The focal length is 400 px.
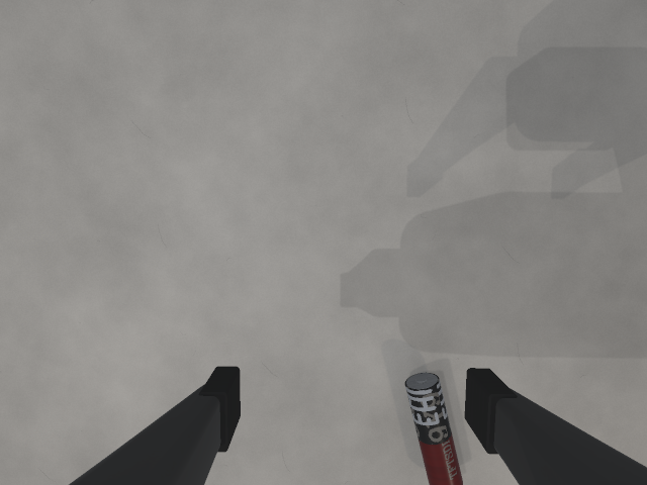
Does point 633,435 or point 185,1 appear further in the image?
point 633,435

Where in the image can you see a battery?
(433,429)

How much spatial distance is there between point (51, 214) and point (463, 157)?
251 mm

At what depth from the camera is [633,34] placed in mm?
231

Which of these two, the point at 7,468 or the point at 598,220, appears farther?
the point at 7,468

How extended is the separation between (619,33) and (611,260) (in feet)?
0.430

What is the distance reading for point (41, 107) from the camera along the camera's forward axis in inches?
9.39

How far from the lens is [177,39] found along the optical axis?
0.233 m

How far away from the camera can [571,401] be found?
25.9 centimetres

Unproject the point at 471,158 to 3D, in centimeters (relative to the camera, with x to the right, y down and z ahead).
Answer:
(8.8, -5.0, 24.0)

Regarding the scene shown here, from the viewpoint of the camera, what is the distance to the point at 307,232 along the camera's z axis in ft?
0.809

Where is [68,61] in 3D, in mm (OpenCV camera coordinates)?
(-148, -105, 235)

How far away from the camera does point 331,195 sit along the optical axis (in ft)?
0.799

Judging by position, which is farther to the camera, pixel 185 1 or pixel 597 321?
pixel 597 321

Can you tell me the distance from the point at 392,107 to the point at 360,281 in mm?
105

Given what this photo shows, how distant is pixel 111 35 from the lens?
23.3cm

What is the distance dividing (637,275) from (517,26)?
16.6cm

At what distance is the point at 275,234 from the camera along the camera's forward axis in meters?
0.247
